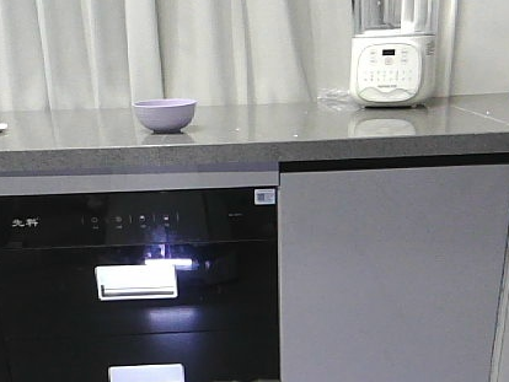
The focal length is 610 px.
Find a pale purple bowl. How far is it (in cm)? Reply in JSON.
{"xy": [165, 116], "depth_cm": 123.0}
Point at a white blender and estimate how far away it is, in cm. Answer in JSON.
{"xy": [391, 75], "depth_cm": 145.6}
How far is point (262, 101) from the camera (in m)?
1.749
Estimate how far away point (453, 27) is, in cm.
163.8
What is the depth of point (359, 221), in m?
1.215
